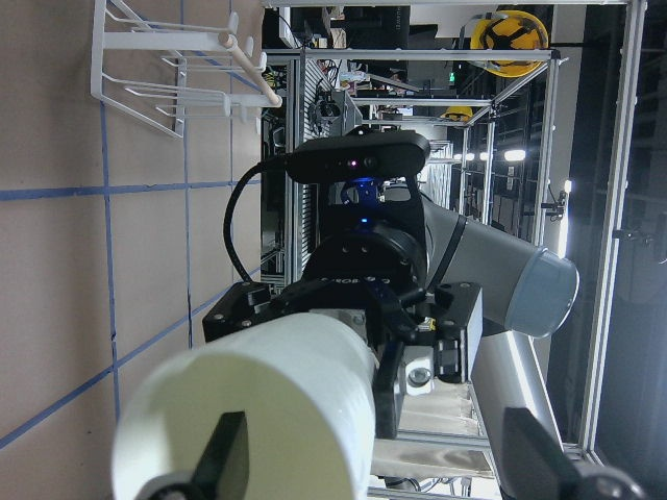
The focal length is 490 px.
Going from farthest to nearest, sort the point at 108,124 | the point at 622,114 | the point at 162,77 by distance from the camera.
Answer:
the point at 622,114, the point at 162,77, the point at 108,124

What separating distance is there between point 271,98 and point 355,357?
623mm

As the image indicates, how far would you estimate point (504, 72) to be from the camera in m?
1.904

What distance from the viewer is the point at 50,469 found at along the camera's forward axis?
1.745 feet

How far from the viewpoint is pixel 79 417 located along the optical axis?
0.580 metres

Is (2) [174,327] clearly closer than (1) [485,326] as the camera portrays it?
No

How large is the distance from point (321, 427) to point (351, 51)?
1864mm

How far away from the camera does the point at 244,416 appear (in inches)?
5.52

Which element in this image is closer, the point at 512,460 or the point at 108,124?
the point at 512,460

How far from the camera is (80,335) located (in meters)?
0.581

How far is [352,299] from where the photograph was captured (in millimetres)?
251

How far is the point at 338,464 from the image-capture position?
13.4 cm

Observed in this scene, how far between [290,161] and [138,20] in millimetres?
514

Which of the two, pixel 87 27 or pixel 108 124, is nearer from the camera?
pixel 87 27

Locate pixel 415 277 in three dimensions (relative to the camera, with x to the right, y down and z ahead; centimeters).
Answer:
(4.0, 1.5, 26.6)

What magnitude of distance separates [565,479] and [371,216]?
20.8cm

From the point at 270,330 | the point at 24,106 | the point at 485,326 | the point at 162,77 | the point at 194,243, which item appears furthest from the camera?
the point at 194,243

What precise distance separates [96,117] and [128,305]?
0.257 meters

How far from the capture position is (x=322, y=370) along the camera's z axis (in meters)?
0.157

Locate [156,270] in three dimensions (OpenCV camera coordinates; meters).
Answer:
(-0.290, 0.031, 0.761)

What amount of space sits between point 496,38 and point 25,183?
176.2 centimetres

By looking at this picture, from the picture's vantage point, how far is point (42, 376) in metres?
0.518

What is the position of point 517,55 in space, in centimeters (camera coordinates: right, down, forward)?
(62.1, -69.0, 172.3)
